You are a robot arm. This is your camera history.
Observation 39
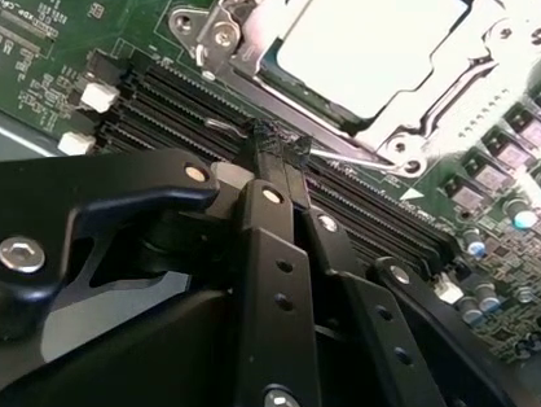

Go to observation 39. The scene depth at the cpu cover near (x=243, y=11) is 6.0 in.
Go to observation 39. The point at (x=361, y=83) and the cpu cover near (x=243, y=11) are 1.7 in apart.
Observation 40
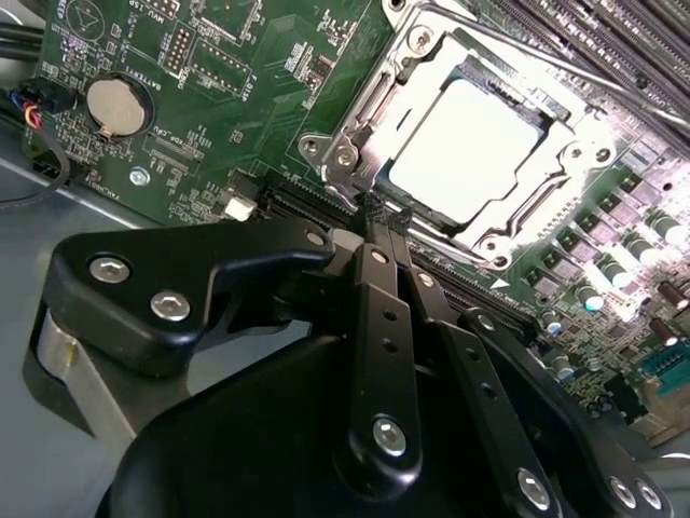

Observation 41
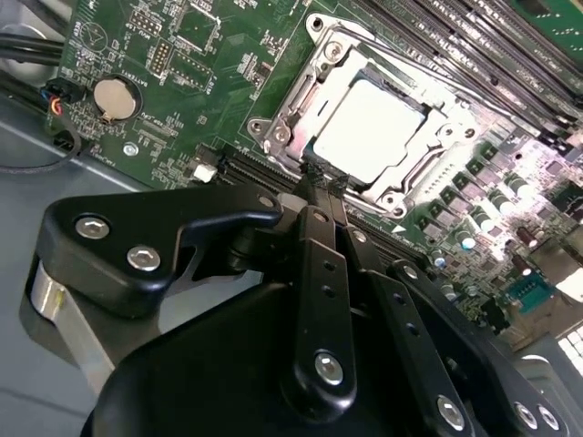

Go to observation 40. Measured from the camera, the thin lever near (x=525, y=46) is 5.5 in away.
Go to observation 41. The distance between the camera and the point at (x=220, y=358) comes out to 2.5 in.
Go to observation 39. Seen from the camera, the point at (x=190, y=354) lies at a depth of 2.9 in.
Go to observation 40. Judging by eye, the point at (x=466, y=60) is 5.5 in from the camera.
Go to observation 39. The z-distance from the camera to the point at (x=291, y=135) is 7.1 in.
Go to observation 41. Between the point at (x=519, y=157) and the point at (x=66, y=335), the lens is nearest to the point at (x=66, y=335).
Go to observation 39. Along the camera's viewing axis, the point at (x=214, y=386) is 2.8 in out.
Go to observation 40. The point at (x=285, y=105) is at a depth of 6.0 in.
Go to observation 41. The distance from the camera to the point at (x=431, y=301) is 4.2 in.
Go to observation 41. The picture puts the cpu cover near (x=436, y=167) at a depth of 7.6 in.
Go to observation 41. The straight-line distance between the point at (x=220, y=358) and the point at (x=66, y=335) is 1.4 in.
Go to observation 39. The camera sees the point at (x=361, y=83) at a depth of 6.4 in.
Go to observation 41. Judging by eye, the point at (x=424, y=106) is 6.8 in from the camera.
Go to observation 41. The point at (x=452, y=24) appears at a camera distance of 6.1 in.
